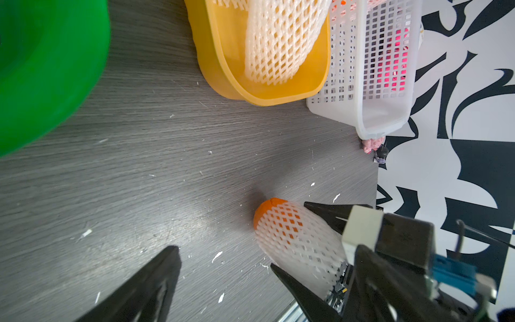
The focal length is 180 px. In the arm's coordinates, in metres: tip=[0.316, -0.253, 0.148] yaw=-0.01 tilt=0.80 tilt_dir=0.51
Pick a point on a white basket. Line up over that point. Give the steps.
White basket: at (356, 78)
Where the gripper would land: (181, 196)
Gap right in the image ≈ 0.165 m
Gap up in the image ≈ 0.120 m
Image right, in the arm's axes = (cos(yaw), sin(yaw)) = (cos(-0.01), sin(-0.01)) = (1.000, -0.010)
Image up, in the arm's axes = (-sin(yaw), cos(yaw)) = (0.010, 1.000)
Move = gap right × image right + gap up × image up = 0.165 × (1.000, -0.010) + 0.120 × (0.010, 1.000) = (0.166, 0.118) m
Goal = tip + move = (0.316, -0.253) + (0.166, 0.118) = (0.482, -0.135) m
Length of the move = √(0.166² + 0.118²) = 0.204 m
Lined up already (within 0.02 m)? 0.204 ≥ 0.02, so no
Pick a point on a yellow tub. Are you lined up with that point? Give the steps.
Yellow tub: at (212, 15)
Where the gripper would land: (181, 196)
Gap right in the image ≈ 0.005 m
Gap up in the image ≈ 0.138 m
Image right, in the arm's axes = (cos(yaw), sin(yaw)) = (cos(-0.01), sin(-0.01)) = (1.000, -0.010)
Image up, in the arm's axes = (-sin(yaw), cos(yaw)) = (0.010, 1.000)
Move = gap right × image right + gap up × image up = 0.005 × (1.000, -0.010) + 0.138 × (0.010, 1.000) = (0.006, 0.138) m
Goal = tip + move = (0.316, -0.253) + (0.006, 0.138) = (0.322, -0.115) m
Length of the move = √(0.006² + 0.138²) = 0.138 m
Lined up (within 0.02 m)? 0.138 ≥ 0.02, so no
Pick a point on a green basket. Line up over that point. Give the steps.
Green basket: at (54, 34)
Where the gripper would land: (181, 196)
Gap right in the image ≈ -0.070 m
Gap up in the image ≈ 0.093 m
Image right, in the arm's axes = (cos(yaw), sin(yaw)) = (cos(-0.01), sin(-0.01)) = (1.000, -0.010)
Image up, in the arm's axes = (-sin(yaw), cos(yaw)) = (0.010, 1.000)
Move = gap right × image right + gap up × image up = -0.070 × (1.000, -0.010) + 0.093 × (0.010, 1.000) = (-0.069, 0.094) m
Goal = tip + move = (0.316, -0.253) + (-0.069, 0.094) = (0.247, -0.159) m
Length of the move = √((-0.069)² + 0.094²) = 0.117 m
Lined up already (within 0.02 m)? 0.117 ≥ 0.02, so no
